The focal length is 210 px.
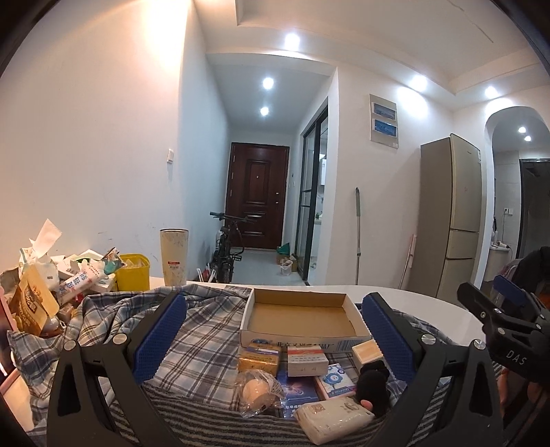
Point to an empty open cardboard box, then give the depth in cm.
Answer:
(299, 318), 44.8 cm

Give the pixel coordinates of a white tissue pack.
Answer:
[333,418]

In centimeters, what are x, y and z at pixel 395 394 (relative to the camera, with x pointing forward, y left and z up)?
(19.7, -17.3, -23.3)

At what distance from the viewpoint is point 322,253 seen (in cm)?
187.8

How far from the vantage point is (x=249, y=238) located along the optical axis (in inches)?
171.77

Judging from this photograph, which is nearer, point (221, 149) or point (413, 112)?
point (413, 112)

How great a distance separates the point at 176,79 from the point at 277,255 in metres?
3.02

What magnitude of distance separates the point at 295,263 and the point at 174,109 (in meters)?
2.63

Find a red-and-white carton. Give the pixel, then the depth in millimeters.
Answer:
(306,359), 252 millimeters

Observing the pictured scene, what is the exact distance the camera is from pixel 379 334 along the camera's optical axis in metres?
0.08

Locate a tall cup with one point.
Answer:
(174, 256)

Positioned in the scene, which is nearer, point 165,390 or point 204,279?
point 165,390

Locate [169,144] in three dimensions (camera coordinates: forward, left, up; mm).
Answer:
(1217, 715, 597)

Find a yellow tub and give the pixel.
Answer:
(132,272)

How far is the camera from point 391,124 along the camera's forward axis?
1.60 m

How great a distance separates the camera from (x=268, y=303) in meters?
0.51

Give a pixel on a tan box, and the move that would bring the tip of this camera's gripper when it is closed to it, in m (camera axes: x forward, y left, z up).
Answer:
[366,352], offset (0.135, -0.142, -0.152)

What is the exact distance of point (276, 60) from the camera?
1532 millimetres

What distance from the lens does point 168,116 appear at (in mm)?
1095

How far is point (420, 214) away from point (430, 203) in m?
0.18

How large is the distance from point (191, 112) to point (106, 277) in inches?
64.09

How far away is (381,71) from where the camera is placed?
147.3 cm

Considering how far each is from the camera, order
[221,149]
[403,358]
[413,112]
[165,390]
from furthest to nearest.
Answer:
[221,149]
[413,112]
[165,390]
[403,358]
